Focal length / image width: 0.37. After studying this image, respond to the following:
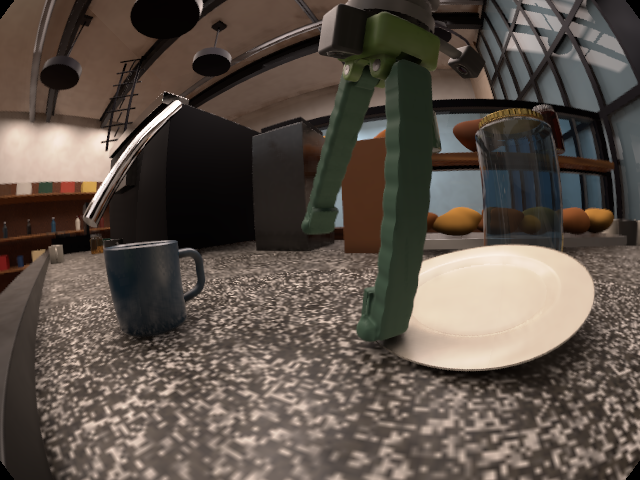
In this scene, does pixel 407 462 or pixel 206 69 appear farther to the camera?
pixel 206 69

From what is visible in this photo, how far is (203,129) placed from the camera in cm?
86.8

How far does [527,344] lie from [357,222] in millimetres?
593

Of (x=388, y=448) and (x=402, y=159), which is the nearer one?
(x=388, y=448)

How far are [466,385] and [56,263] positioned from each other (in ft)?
4.932

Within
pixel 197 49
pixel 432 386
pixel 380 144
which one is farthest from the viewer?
pixel 197 49

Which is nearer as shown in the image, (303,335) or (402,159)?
(402,159)

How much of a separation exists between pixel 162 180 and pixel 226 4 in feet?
11.082

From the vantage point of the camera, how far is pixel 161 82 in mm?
3353

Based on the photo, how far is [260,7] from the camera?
210.9cm

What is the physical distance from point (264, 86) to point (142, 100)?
3049mm

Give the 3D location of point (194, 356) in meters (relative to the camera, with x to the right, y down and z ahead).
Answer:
(-0.103, 0.095, 0.156)

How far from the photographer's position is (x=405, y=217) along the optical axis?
13.3 centimetres

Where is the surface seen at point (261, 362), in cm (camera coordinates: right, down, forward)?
(-4.4, 9.2, 15.6)

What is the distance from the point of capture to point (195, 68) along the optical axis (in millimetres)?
2337

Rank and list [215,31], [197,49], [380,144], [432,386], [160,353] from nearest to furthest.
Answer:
[432,386] < [160,353] < [380,144] < [215,31] < [197,49]

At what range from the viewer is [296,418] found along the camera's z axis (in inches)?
3.91

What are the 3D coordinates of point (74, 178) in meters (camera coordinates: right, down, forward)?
(-6.017, -1.507, 3.310)

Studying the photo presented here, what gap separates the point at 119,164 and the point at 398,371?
0.667m

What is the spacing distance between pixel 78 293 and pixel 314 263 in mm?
547

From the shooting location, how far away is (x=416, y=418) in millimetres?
90

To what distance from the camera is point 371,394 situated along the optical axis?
0.380 feet

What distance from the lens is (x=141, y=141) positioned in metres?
0.464
